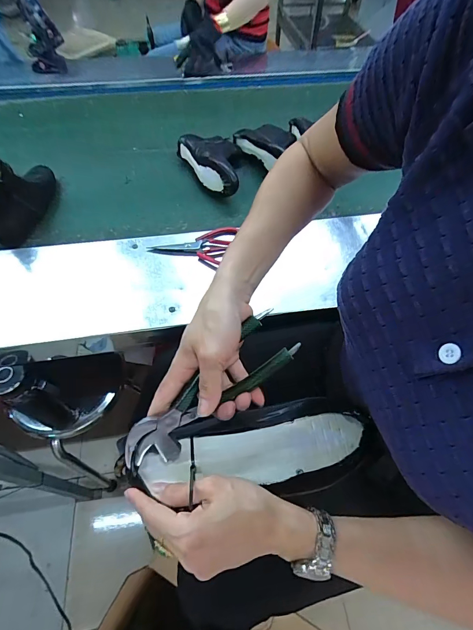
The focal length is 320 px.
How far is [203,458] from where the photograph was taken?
0.317 metres

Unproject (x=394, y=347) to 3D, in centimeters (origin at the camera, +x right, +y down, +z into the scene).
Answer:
(11.0, 2.3, 22.4)

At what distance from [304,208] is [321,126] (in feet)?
0.277

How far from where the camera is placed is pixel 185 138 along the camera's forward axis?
0.828m

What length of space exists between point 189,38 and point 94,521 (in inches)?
64.88

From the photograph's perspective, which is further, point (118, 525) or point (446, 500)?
point (118, 525)

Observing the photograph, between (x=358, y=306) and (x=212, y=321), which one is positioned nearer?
(x=358, y=306)

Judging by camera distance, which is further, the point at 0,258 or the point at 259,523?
the point at 0,258

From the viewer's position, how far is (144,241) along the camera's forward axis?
66.4cm

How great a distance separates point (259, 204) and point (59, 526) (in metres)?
1.245

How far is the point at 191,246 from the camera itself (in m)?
0.649

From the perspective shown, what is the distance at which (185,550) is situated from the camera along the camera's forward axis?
9.37 inches

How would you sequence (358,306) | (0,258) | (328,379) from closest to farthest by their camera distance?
(358,306) < (328,379) < (0,258)

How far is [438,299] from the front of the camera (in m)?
0.199

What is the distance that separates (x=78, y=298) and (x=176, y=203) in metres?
0.318

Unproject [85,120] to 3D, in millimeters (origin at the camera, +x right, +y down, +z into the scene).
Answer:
(-471, -609, 1008)

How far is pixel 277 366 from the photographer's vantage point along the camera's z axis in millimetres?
315

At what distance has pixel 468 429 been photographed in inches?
7.50

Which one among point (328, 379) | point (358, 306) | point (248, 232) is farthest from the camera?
point (328, 379)

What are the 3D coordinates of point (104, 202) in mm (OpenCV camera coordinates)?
(-319, -273, 781)

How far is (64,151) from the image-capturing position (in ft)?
2.825

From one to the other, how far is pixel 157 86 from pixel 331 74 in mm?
651

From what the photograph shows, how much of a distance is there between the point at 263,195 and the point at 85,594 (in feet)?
4.364
